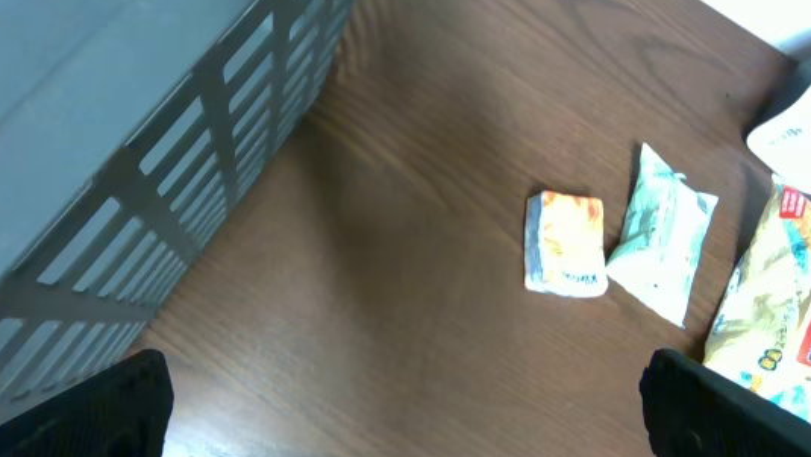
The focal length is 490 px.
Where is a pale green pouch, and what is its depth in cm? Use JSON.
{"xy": [652, 263], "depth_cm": 36.3}
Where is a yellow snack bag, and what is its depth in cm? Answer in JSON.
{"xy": [795, 345], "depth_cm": 34.7}
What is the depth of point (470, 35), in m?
0.429
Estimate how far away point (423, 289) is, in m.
0.357
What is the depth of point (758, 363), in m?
0.349
